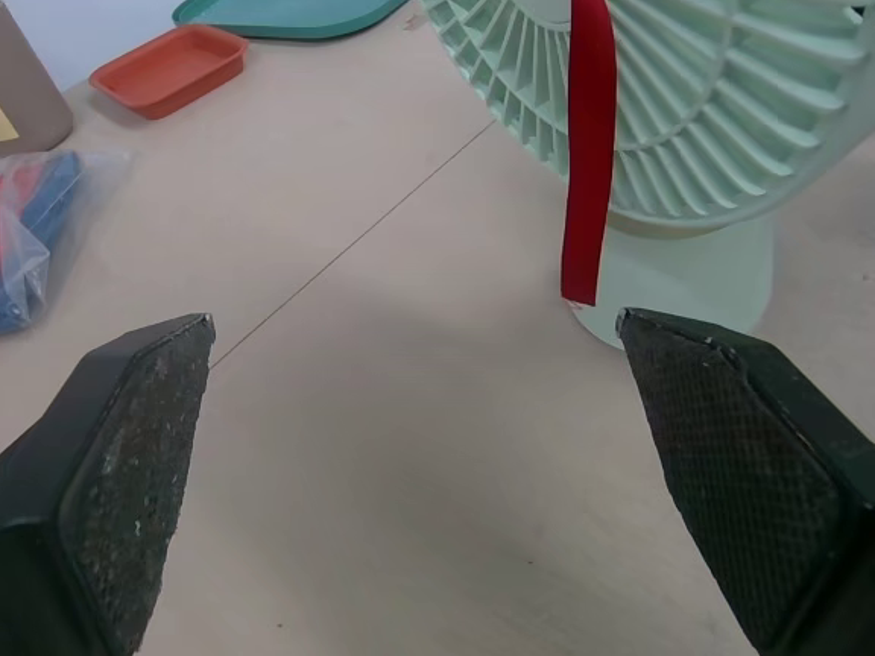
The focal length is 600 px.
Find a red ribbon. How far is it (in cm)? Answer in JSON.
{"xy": [593, 70], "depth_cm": 13.9}
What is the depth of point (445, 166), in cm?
34.5
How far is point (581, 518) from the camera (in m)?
0.194
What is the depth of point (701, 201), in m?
0.146
